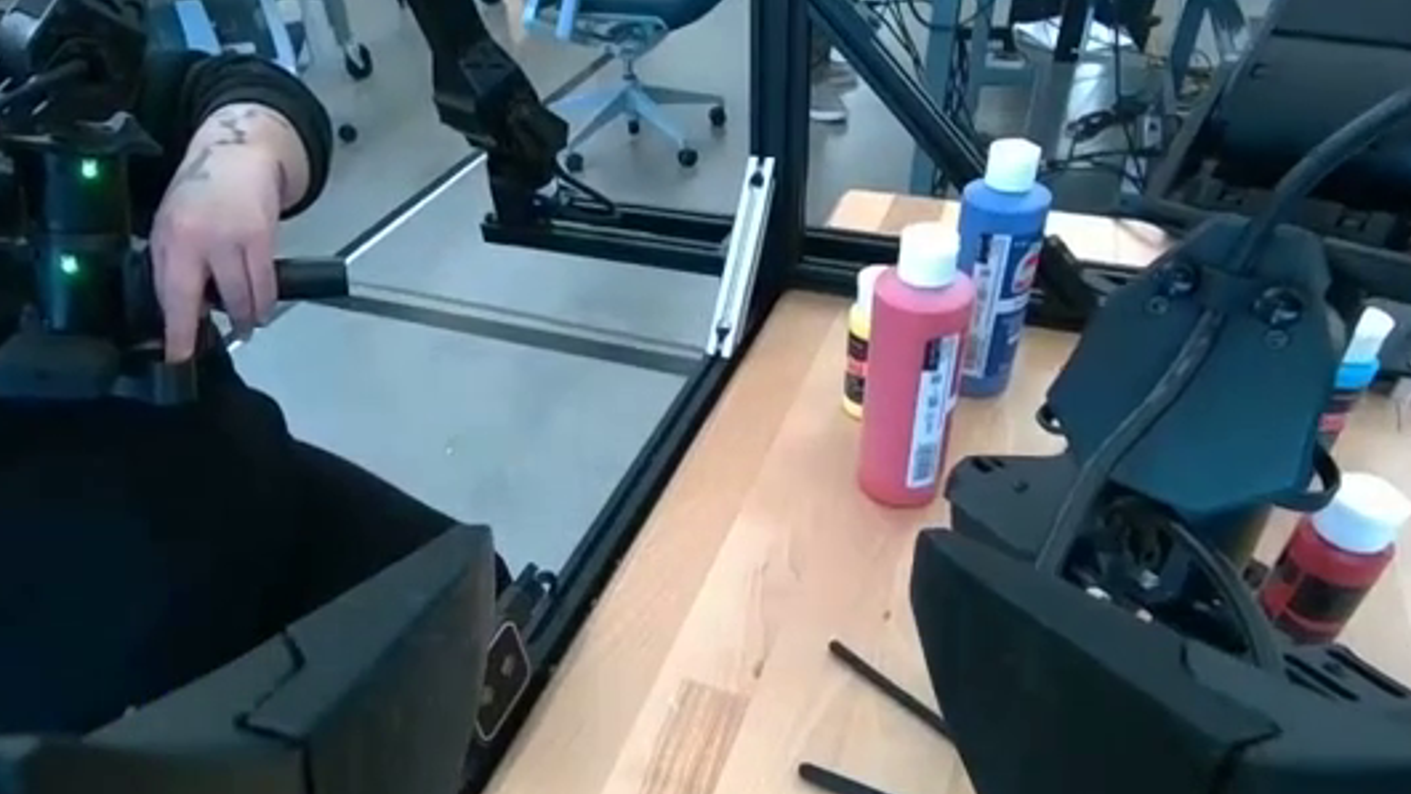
**Question:** Would the pink bottle at <922, 294> make it through a 2 centimetres-wide passage? (Y/N)
**Answer:** N

**Question:** Which has the larger distance to the camera, the pink bottle at <922, 294> or the grey-blue bottle at <1005, 198>?
**Answer:** Farther: the grey-blue bottle

